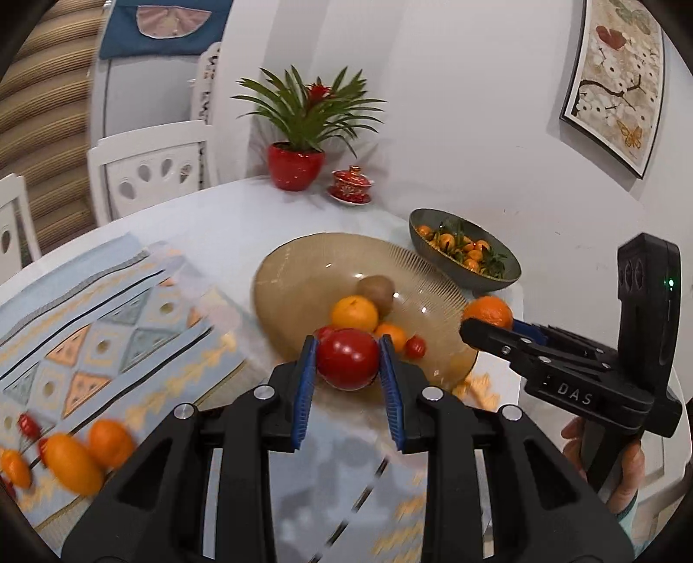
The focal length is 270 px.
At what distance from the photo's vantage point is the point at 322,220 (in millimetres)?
582

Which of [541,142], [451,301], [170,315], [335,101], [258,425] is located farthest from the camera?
[335,101]

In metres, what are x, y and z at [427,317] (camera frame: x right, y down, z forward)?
(0.116, 0.056, 0.369)

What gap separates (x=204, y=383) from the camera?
0.726 feet

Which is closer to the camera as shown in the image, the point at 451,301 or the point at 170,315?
the point at 170,315

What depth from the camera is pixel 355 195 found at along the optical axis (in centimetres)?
64.7

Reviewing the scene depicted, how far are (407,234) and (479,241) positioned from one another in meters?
0.178

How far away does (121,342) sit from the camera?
213 mm

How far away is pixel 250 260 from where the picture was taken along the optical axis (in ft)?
1.338

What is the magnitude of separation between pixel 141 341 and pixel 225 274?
16.7 cm

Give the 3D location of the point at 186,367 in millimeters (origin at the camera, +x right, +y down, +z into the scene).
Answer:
(-164, 91, 227)

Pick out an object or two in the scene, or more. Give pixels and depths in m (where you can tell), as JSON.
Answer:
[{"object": "red tomato", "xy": [348, 358], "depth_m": 0.109}, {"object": "small tomato", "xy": [415, 347], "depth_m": 0.308}, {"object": "amber glass bowl", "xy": [299, 277]}, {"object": "red lidded cup", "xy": [351, 186], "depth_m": 0.630}, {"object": "patterned runner", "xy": [108, 329]}, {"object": "red potted plant", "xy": [299, 160], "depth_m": 0.603}]

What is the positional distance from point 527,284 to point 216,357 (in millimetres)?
705

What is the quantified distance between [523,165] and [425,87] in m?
0.302

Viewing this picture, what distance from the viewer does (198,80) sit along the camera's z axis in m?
0.574

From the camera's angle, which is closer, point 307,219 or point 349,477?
point 349,477

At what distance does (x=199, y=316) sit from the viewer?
27.9cm

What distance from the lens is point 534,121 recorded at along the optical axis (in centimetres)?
41.8
